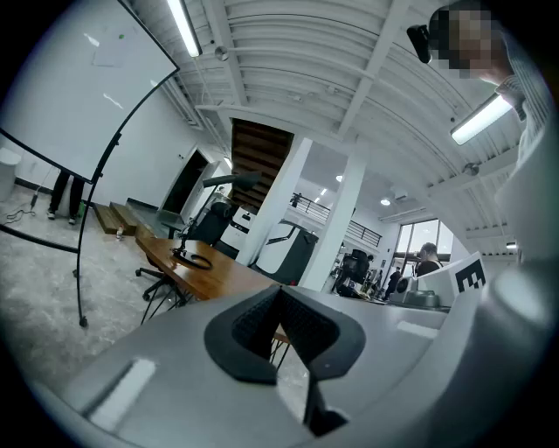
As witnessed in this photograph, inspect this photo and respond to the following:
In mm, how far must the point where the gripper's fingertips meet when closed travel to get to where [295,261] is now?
1829

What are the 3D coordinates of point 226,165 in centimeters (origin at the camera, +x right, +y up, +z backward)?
(-176.7, 189.0, -408.1)

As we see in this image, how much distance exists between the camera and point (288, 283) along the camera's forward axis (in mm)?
1780

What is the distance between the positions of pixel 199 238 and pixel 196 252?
2.226 ft

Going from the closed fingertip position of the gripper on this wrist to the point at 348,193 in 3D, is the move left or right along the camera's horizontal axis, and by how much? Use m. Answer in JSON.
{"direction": "right", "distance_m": 0.865}

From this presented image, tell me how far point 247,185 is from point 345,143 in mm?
1813

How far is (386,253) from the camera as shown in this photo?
11.161 feet

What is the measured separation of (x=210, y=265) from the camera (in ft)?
2.20

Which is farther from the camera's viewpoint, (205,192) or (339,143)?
(205,192)

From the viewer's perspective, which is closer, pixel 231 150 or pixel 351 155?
pixel 351 155

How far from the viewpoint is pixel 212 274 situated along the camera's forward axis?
601mm

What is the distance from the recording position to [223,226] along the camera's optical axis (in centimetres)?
129.0

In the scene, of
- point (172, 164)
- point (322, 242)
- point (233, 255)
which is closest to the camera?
point (322, 242)

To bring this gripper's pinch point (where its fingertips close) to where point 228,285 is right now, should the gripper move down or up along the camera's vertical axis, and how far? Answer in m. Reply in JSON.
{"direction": "down", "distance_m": 0.255}

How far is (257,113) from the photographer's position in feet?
5.80

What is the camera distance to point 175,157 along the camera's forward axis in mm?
2639

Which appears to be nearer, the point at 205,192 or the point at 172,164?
the point at 172,164

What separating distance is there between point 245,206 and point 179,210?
2788 millimetres

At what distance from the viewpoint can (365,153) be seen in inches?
63.42

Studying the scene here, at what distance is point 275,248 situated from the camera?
1.91 meters

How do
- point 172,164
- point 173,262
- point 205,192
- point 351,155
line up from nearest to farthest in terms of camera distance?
point 173,262 < point 351,155 < point 172,164 < point 205,192

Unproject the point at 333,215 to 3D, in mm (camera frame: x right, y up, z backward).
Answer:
(640, 73, -1491)

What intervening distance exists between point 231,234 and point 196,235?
100.2cm

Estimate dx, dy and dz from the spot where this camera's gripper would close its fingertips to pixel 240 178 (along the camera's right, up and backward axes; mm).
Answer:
(-215, 289, -564)

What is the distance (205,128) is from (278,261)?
11.128ft

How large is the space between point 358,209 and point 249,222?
3.34 metres

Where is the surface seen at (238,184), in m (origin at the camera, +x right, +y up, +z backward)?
(-0.224, 0.206, -0.687)
